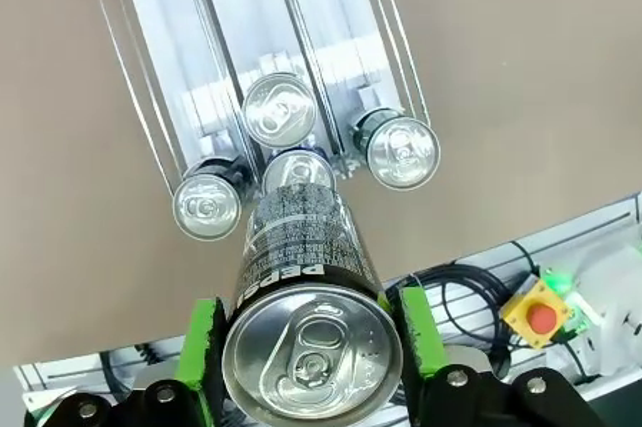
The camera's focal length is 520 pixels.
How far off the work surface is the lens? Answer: It's 49.4 cm up.
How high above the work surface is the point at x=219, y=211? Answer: It's 12.5 cm up.
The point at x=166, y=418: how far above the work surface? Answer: It's 40.9 cm up.
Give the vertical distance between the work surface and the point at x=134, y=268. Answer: Its height is 0.0 cm.
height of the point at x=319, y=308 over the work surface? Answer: It's 37.6 cm up.
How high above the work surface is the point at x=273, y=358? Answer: It's 37.8 cm up.
